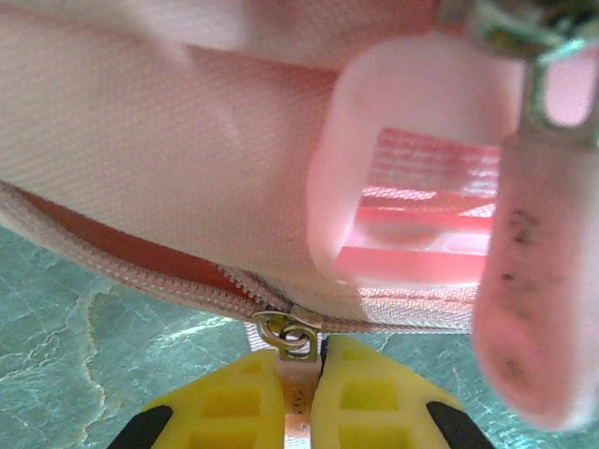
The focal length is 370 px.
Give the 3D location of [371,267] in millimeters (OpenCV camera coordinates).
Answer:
(15, 8, 74)

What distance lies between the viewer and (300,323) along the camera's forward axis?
0.082m

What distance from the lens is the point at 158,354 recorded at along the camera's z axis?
0.420 ft

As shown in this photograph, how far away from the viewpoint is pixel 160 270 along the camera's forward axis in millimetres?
83

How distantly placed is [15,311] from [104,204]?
0.081m

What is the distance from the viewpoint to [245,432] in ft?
0.190

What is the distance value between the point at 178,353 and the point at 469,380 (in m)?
0.115

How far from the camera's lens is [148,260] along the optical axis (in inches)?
3.22

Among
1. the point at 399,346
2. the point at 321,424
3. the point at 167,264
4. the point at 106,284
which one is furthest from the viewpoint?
the point at 399,346

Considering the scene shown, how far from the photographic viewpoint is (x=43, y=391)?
0.126m

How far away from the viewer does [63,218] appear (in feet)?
0.254

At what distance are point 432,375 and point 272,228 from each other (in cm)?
11.2

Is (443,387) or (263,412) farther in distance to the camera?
(443,387)

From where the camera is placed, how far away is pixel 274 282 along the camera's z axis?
0.261 ft

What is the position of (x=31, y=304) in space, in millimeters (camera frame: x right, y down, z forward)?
(-85, 26, 118)

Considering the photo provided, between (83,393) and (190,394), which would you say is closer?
(190,394)

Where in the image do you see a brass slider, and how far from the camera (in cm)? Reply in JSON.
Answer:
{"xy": [288, 331], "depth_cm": 8.1}
